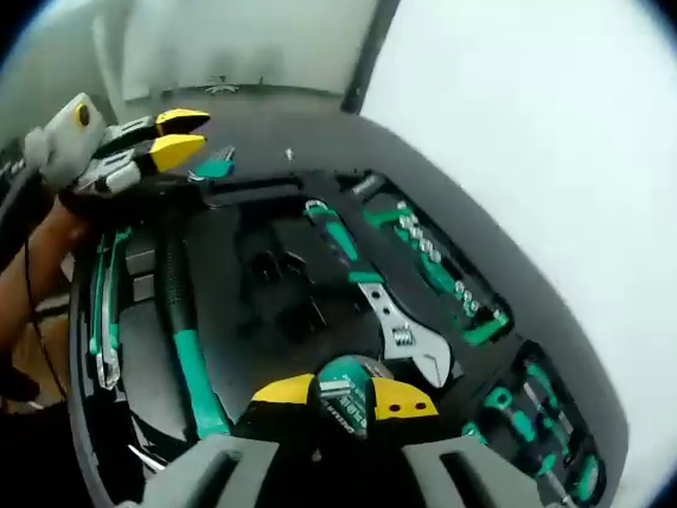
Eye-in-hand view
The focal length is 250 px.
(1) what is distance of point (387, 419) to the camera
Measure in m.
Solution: 0.070m.
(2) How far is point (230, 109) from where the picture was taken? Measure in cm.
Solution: 53.3cm.
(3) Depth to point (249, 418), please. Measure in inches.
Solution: 2.7in.
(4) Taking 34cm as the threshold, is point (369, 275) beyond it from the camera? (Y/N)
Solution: N.
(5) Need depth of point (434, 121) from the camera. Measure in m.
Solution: 0.540m.
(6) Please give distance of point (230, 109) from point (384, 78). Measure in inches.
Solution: 18.3in.
